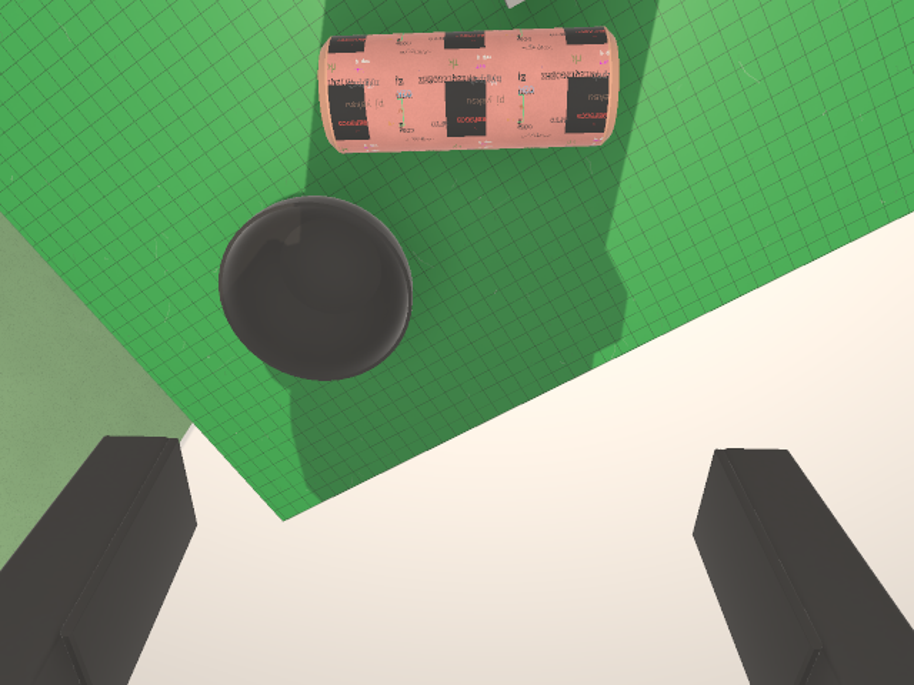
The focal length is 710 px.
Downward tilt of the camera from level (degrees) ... 63 degrees
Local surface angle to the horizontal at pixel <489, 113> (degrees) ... 13 degrees
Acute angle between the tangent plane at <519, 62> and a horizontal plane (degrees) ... 34 degrees
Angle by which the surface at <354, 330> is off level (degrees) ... 50 degrees
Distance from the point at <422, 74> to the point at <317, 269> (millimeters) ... 136 millimetres
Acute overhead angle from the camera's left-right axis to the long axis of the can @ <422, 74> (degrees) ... 2 degrees
